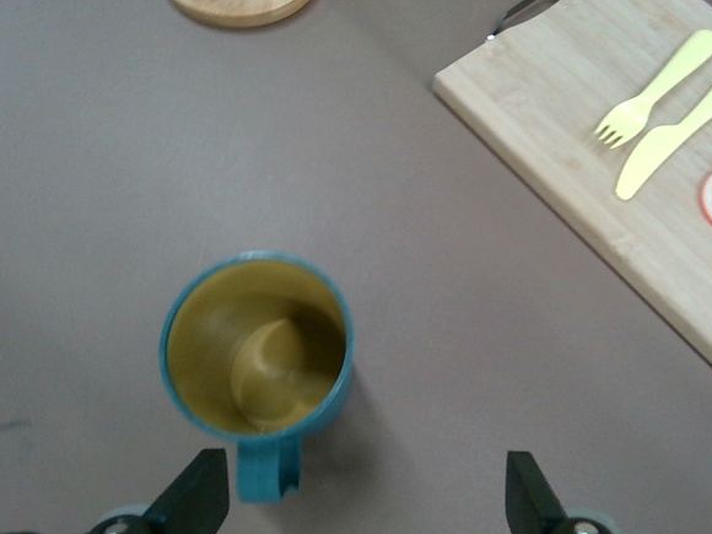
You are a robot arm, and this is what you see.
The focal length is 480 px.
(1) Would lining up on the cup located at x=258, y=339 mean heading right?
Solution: No.
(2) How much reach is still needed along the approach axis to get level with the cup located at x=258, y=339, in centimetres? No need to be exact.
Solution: Roughly 14 centimetres ahead of the tips.
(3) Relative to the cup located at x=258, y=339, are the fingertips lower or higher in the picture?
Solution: In the picture, the fingertips appear lower than the cup located at x=258, y=339.
